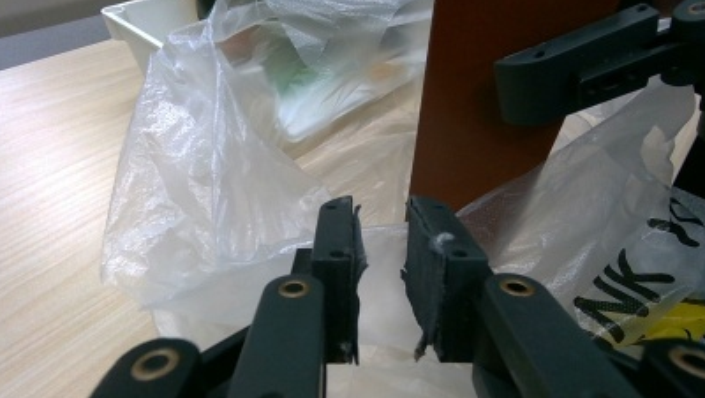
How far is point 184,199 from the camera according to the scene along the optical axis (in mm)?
162

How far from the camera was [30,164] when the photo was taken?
0.309 metres

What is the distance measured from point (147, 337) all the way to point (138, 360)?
18.2cm

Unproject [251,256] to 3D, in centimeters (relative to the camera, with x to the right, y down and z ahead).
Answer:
(-4.1, 2.3, 15.6)

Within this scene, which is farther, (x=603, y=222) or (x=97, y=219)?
(x=97, y=219)

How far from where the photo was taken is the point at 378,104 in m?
0.345

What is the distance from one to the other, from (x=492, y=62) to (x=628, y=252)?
0.133 metres

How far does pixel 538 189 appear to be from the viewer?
0.153m

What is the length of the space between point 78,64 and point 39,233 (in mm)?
273

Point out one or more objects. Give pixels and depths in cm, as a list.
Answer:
- box [480, 87]: 13.1 cm
- bag [207, 201]: 16.3 cm

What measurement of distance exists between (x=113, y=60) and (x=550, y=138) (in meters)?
0.490

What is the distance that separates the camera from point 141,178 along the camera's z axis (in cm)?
16.1

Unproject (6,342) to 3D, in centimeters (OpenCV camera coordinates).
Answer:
(-18.7, 7.8, 20.5)

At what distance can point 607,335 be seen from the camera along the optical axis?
0.171m

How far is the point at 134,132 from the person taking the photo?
165 mm

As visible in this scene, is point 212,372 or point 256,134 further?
point 256,134

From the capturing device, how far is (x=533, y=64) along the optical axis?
0.369 feet

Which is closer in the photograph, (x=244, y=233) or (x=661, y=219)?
(x=244, y=233)
